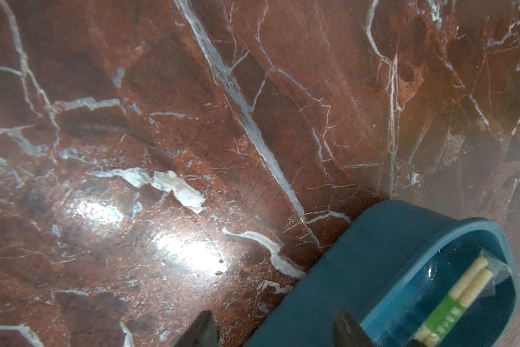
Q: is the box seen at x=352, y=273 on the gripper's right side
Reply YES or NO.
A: YES.
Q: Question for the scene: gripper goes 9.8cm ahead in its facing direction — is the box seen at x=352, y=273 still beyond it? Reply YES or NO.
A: NO.
